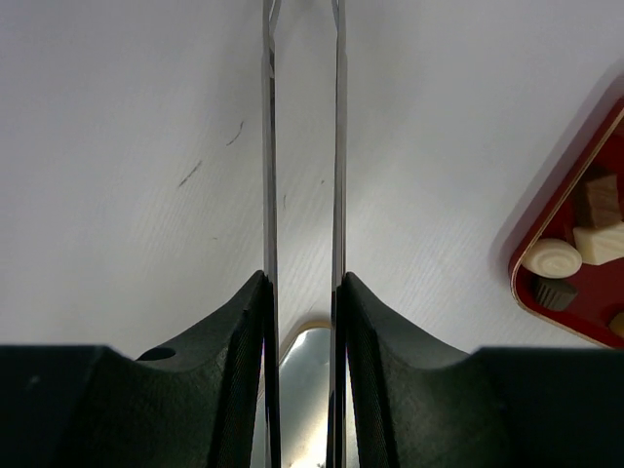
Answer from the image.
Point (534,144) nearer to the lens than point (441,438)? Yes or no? No
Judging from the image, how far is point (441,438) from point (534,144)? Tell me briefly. Roughly 0.251 metres.
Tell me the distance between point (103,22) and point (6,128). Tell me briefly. Roughly 0.096 metres.
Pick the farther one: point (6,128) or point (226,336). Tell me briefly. Point (6,128) is the more distant one.
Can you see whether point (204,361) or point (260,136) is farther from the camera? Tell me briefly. Point (260,136) is deeper.
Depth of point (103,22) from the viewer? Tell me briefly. Roughly 0.228 metres from the viewpoint.
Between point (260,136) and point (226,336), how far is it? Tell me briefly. 0.183 metres or so.
